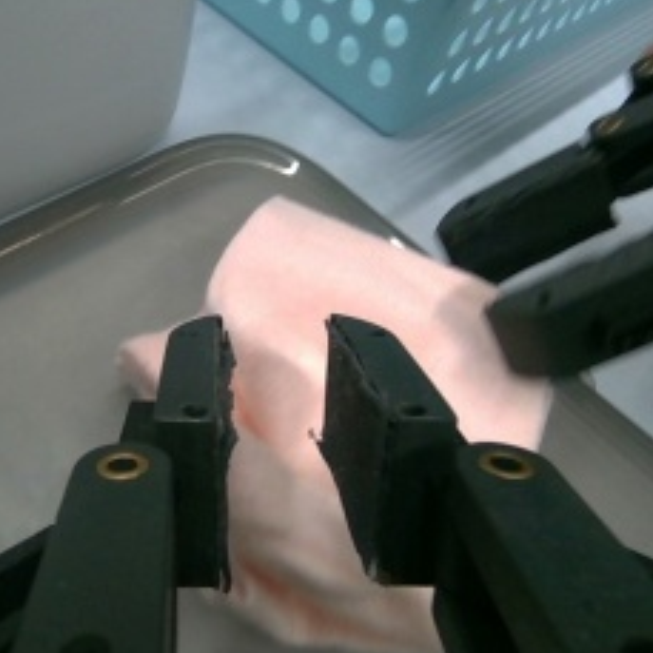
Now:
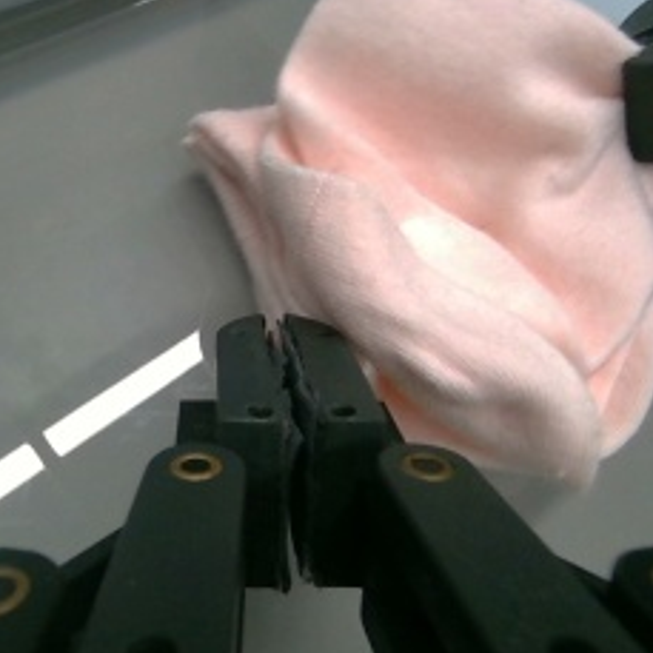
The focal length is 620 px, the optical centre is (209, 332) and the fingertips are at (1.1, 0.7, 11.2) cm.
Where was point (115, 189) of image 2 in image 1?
[52, 401]
